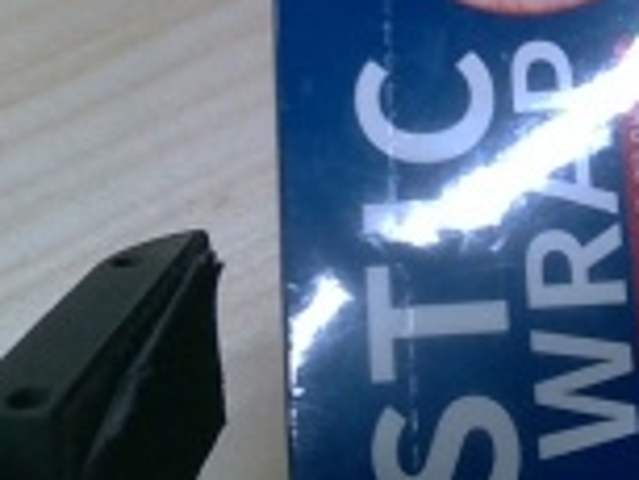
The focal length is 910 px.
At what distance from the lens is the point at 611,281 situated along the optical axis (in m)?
0.07

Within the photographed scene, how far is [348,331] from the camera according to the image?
73 millimetres

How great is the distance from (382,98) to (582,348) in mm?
27

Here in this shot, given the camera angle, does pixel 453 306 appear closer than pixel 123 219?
Yes

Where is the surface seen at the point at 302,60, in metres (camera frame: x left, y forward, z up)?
(0.001, 0.078, 0.015)

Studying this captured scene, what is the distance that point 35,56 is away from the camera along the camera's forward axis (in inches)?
5.85

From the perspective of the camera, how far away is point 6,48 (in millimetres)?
149

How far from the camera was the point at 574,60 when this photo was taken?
7.5cm

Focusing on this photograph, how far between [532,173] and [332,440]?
27 mm

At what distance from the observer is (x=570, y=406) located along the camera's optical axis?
0.07m

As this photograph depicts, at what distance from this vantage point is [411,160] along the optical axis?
0.247 feet

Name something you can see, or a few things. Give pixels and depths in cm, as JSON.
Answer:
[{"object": "box", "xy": [490, 356], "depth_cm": 7.2}]

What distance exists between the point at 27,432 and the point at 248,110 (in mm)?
87

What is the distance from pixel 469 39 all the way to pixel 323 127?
15 millimetres

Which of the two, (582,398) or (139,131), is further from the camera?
(139,131)

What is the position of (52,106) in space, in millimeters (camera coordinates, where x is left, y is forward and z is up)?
(41, 147, 21)

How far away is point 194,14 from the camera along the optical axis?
0.490 feet

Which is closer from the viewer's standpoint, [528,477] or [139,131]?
[528,477]
